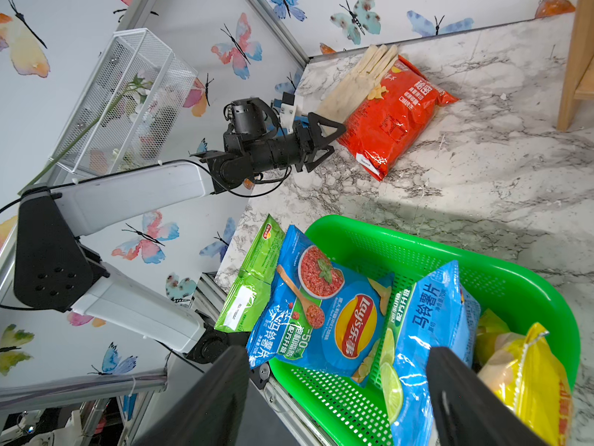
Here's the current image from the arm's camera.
<question>Suppose a camera move to centre the yellow bag at [523, 374] is too large. Which side of centre will the yellow bag at [523, 374] end up on, left or right?
[1] right [2] left</question>
<answer>2</answer>
<question>Starting at the middle of the photo, does the path to the green basket at [521, 284] head away from or towards the right border?
[1] away from [2] towards</question>
<answer>2</answer>
<question>If a grasp were aimed at the exact centre of this view, on which side of the glossy blue snack bag at [434, 316] would the gripper close, right or left?
[1] right [2] left</question>
<answer>2</answer>
